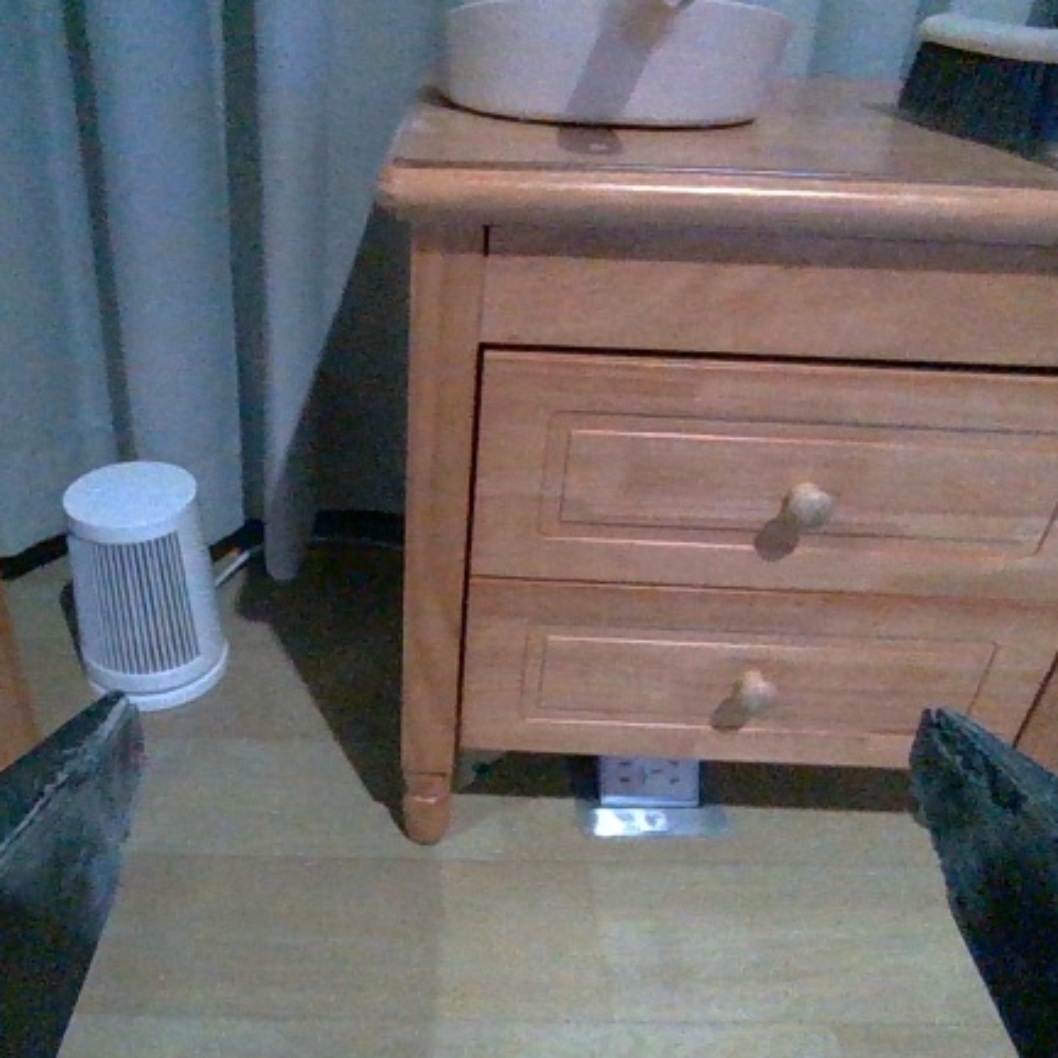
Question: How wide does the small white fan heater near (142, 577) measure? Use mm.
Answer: My estimate is 121 mm.

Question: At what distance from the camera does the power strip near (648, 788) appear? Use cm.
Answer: Depth: 77 cm.

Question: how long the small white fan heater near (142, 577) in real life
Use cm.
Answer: About 22 cm, I think.

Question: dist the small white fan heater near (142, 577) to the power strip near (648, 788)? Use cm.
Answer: Close to 45 cm.

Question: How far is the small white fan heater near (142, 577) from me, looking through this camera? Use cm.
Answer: That's 82 cm.

